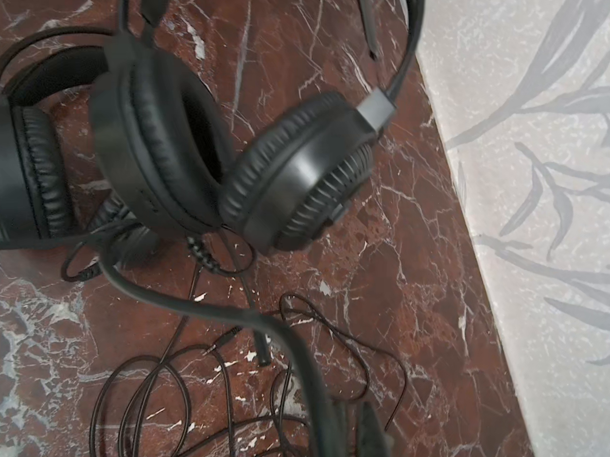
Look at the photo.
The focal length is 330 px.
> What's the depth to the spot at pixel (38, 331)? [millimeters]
310 mm
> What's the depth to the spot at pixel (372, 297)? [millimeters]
484 mm
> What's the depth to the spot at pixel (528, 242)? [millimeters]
580 mm
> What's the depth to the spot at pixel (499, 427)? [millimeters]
548 mm
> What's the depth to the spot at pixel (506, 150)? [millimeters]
596 mm
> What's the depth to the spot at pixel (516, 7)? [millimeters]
550 mm
